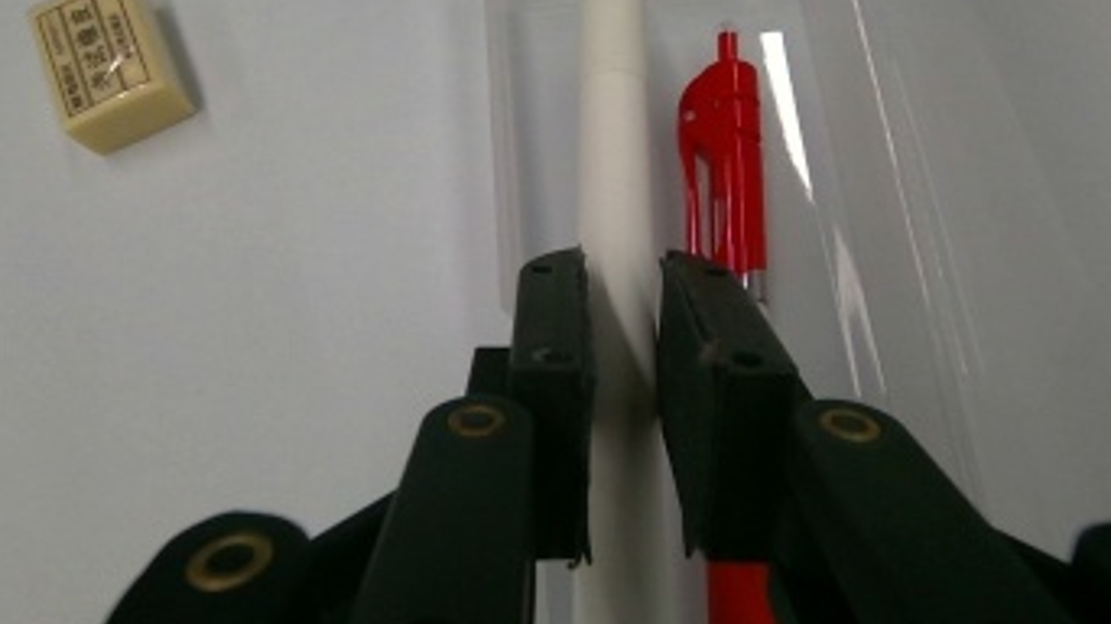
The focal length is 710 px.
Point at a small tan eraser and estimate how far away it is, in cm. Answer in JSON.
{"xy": [118, 95], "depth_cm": 14.3}
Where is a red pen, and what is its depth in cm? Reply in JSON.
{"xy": [716, 112], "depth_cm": 13.9}
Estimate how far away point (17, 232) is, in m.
0.149
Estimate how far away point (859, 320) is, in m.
0.136
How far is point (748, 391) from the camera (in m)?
0.070
